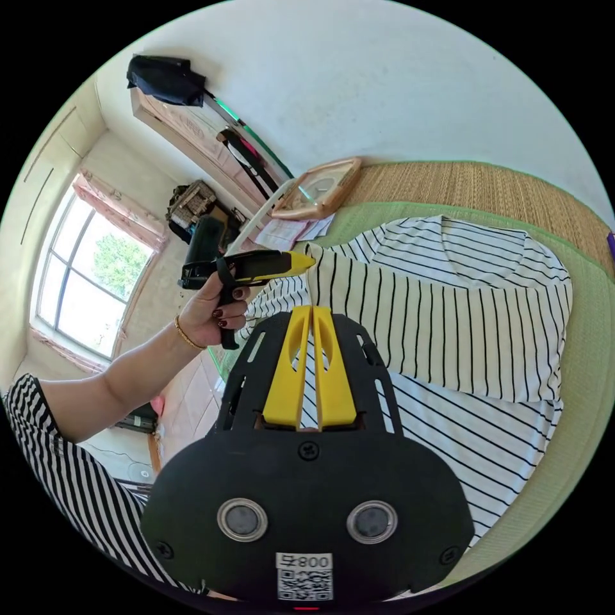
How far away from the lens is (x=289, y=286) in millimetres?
631

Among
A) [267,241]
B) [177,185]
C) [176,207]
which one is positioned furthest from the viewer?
[177,185]

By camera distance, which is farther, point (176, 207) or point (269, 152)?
point (176, 207)

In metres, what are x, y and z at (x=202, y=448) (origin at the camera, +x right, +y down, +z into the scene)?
(-0.035, 0.044, 0.041)

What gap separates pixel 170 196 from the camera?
2009mm

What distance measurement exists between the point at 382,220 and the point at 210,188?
2349mm

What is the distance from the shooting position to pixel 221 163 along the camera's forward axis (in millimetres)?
1329

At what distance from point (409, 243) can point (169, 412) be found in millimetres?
3694

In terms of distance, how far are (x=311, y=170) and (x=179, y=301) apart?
3.10 meters

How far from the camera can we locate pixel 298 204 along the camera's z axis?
0.81 m

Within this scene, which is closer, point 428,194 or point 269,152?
point 428,194

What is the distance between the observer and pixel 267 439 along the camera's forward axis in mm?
47

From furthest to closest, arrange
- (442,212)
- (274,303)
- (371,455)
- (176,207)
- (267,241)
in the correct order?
(176,207), (267,241), (274,303), (442,212), (371,455)

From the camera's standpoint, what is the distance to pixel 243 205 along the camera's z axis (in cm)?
190.0

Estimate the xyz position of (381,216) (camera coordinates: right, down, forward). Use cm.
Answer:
(24.0, -31.9, 53.3)

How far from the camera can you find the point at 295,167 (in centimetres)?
94.5

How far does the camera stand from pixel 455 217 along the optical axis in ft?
1.22

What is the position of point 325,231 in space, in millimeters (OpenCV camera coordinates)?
(56, -309, 657)

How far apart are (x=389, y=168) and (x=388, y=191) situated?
0.20m

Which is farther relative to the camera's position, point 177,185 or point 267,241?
point 177,185

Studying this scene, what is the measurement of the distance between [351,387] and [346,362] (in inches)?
0.50

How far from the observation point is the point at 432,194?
44.3 cm

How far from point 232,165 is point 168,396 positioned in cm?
360.5
